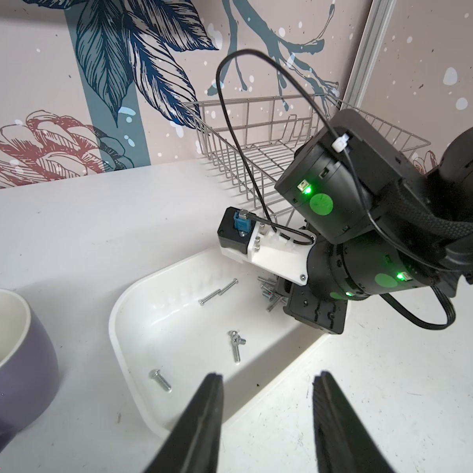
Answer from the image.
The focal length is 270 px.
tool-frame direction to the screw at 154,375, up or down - Down.
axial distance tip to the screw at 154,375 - 4.8 inches.
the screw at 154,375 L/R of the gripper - Left.
